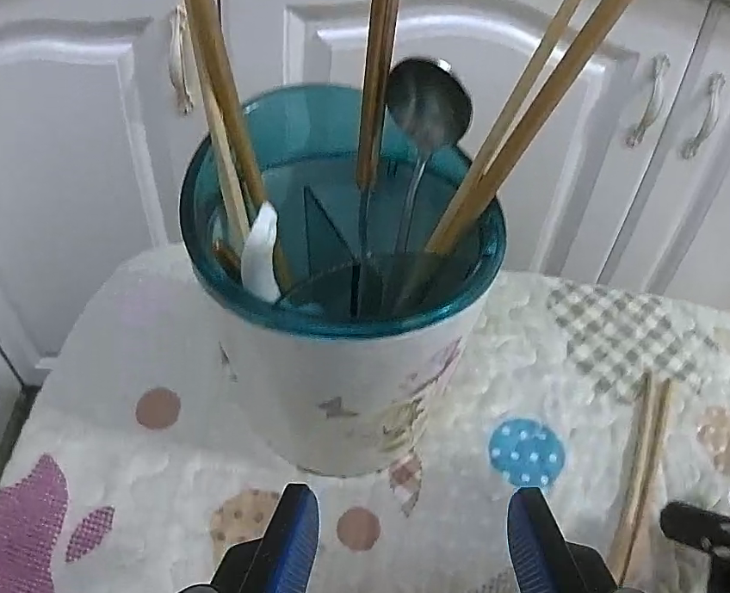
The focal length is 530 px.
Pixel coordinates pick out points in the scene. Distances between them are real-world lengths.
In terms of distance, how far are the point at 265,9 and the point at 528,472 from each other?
1.369 feet

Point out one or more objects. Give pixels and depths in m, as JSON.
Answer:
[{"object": "small quilted table", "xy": [158, 502], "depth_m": 0.229}, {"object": "metal spoon", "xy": [426, 101], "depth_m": 0.203}, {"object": "teal insert", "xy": [345, 329], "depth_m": 0.159}, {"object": "white spoon", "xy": [261, 252], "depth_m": 0.149}]

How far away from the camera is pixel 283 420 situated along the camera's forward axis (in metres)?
0.21

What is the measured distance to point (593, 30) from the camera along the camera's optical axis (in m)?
0.16

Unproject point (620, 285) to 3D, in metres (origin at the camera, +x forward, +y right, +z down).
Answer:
(0.639, 0.332, -0.023)

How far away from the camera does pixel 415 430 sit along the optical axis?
237 millimetres

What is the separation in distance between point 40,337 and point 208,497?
0.65 metres

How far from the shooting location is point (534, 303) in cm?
33.4

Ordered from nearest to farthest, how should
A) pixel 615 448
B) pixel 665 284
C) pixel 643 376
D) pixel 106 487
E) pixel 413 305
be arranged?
pixel 413 305 → pixel 106 487 → pixel 615 448 → pixel 643 376 → pixel 665 284

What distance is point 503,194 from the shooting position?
1.807 feet

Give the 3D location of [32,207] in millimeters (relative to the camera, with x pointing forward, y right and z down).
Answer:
(549, -403, -121)

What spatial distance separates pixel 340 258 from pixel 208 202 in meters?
0.07

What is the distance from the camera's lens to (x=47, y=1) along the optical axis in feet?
1.24

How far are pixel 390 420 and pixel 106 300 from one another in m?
0.23

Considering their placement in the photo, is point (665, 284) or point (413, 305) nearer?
point (413, 305)

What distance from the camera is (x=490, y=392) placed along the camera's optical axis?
283 mm

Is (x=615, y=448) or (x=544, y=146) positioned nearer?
(x=615, y=448)

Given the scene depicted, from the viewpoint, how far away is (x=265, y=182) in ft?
0.75
